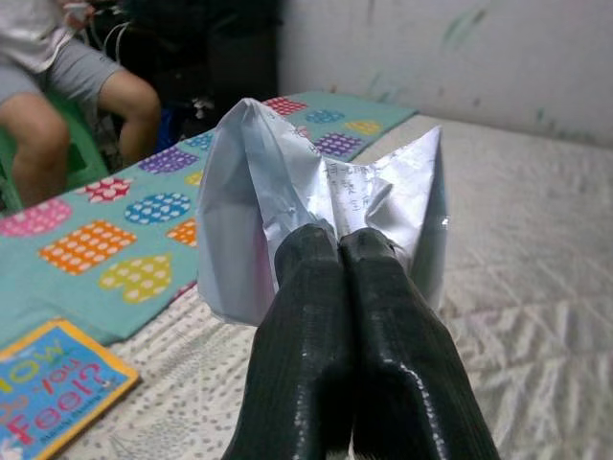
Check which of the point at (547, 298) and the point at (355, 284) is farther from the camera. The point at (547, 298)
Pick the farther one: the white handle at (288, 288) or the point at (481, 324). Not in view
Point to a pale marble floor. Not found
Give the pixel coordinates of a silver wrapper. (287, 201)
